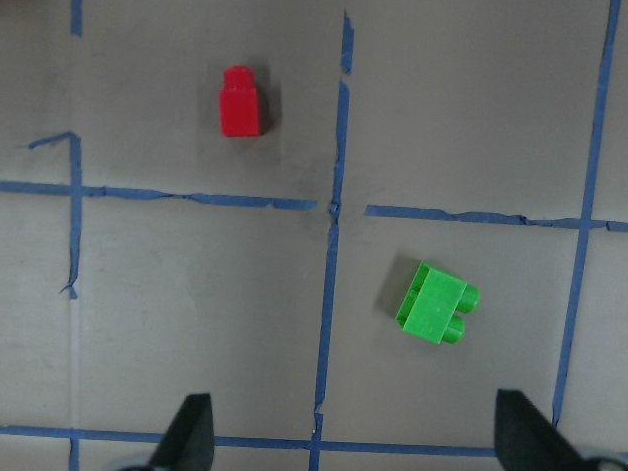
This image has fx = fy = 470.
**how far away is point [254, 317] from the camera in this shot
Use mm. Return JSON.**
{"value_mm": 451}

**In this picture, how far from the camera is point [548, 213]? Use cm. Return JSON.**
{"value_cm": 44.2}

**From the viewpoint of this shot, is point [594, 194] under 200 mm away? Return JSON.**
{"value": false}

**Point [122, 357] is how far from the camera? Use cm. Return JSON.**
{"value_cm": 45.4}

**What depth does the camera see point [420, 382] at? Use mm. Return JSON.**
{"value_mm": 464}

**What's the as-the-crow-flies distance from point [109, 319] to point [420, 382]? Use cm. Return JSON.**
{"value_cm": 31.0}

